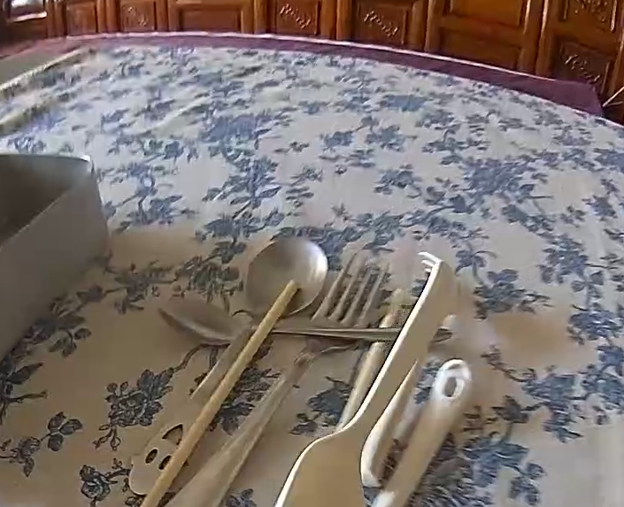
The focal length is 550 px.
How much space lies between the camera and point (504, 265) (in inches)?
12.85

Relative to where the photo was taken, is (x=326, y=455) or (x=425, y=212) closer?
(x=326, y=455)

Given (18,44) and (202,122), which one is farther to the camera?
(18,44)

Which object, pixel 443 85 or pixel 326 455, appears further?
pixel 443 85

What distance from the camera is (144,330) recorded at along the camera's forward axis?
26.6 cm

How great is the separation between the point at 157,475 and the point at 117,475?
18 millimetres

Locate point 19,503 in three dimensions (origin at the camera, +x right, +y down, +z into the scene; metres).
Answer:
(-0.119, 0.095, 0.181)

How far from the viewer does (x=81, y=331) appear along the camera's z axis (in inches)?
10.41

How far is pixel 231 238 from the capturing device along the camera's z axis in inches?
13.16

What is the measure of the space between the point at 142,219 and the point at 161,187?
0.152 ft

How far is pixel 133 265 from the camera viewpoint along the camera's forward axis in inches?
12.30

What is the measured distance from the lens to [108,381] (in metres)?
0.236

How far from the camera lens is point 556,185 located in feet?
1.412

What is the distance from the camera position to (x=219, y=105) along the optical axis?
53.5 centimetres

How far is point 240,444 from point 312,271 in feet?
0.360

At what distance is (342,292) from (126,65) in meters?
0.566

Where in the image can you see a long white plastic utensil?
[326, 482]

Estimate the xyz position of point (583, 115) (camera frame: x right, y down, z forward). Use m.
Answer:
(0.336, -0.192, 0.615)
